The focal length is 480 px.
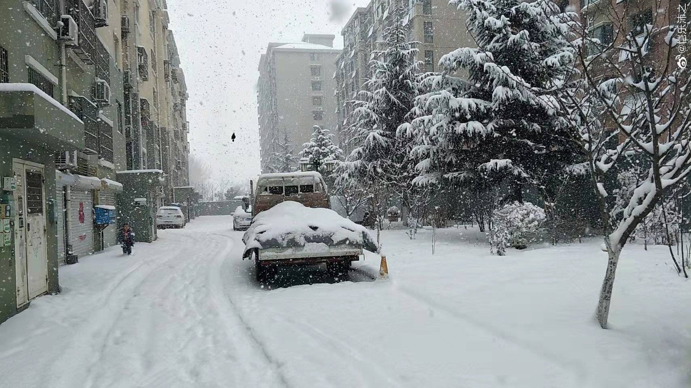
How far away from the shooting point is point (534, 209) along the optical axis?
12391 mm

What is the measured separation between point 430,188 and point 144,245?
11.6m

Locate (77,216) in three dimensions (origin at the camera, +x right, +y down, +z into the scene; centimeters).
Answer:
(-835, 70, 1488)

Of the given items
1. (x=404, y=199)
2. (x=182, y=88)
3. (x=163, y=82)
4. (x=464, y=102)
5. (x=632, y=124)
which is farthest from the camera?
(x=182, y=88)

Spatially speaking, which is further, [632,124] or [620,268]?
[620,268]

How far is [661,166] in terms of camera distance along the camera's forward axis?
4629 millimetres

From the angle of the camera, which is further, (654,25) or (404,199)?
(404,199)

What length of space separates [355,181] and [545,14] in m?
19.2

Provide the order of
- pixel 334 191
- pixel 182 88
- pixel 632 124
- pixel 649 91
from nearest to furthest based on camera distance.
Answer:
pixel 649 91 < pixel 632 124 < pixel 334 191 < pixel 182 88

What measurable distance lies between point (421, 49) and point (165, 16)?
77.5 ft

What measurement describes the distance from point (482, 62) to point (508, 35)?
139cm

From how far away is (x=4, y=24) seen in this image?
8680mm

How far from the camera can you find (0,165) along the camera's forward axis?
6.54 meters

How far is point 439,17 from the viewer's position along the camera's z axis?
3944cm

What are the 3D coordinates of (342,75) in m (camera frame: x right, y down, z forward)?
(-0.35, -14.61, 59.09)

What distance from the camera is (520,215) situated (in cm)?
1232

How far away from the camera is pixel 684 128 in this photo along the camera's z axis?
4680mm

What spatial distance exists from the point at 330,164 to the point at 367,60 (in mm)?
26581

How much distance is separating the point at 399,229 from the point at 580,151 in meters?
9.70

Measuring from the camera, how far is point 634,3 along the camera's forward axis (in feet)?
19.6

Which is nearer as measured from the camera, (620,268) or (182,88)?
(620,268)

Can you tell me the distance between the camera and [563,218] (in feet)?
46.2

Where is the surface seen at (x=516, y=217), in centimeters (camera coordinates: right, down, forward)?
(439, 60, 1232)
